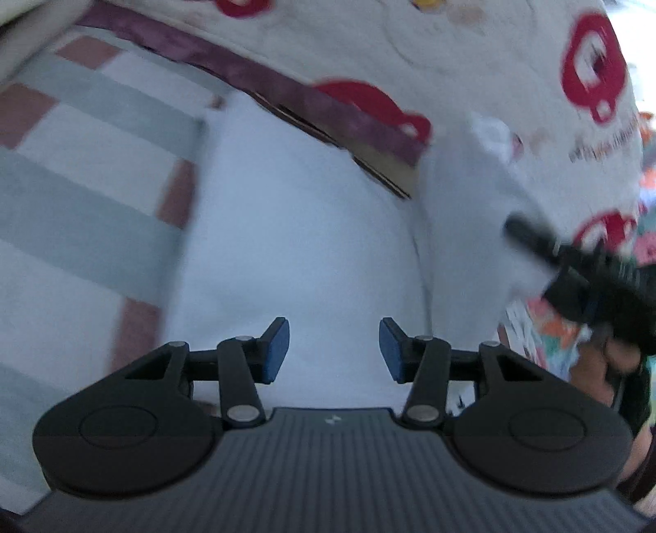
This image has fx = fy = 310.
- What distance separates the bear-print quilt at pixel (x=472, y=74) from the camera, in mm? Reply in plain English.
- The distance from the camera to the bear-print quilt at pixel (x=472, y=74) is 348 millimetres.
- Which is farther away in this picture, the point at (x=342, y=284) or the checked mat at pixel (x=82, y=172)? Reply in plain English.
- Comparing the checked mat at pixel (x=82, y=172) and the point at (x=342, y=284), the more distant object is the point at (x=342, y=284).
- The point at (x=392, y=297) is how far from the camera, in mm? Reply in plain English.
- In this image, the depth of the point at (x=392, y=297) is roughly 337 millimetres.
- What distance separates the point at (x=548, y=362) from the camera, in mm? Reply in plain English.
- The point at (x=548, y=362) lies at roughly 689 millimetres from the camera.
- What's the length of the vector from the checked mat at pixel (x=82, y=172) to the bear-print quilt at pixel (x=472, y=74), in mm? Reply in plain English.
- Straight-line distance, the checked mat at pixel (x=82, y=172) to the bear-print quilt at pixel (x=472, y=74): 468 millimetres.
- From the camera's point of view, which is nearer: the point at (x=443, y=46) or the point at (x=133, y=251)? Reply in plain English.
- Comparing the point at (x=443, y=46) and the point at (x=133, y=251), the smaller distance from the camera belongs to the point at (x=133, y=251).
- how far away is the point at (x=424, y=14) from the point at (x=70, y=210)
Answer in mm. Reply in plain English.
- Going straight from the point at (x=70, y=210) to the point at (x=424, y=14) covers 424 millimetres.
